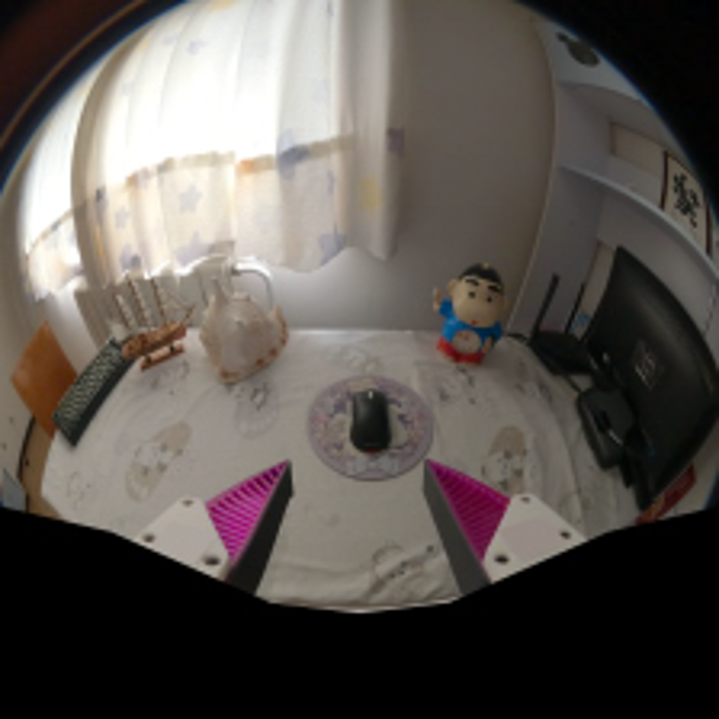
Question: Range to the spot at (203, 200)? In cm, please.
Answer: Around 61.7 cm.

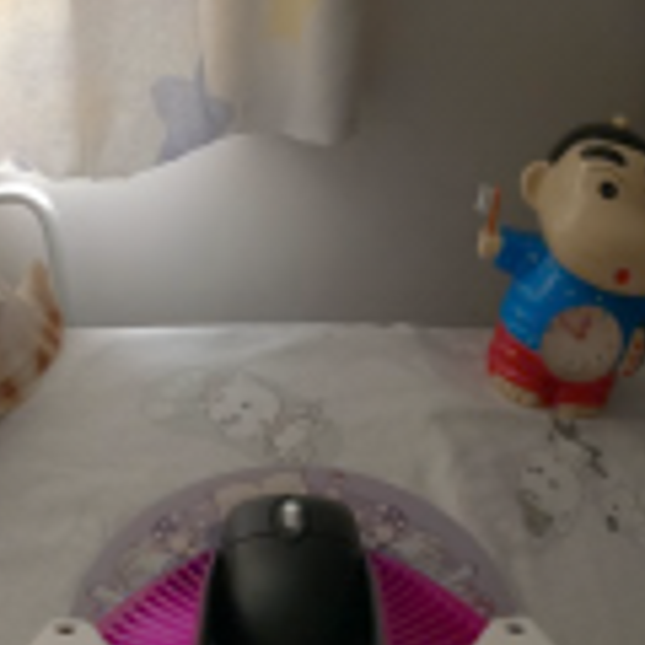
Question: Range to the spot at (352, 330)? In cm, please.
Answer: Around 40.6 cm.

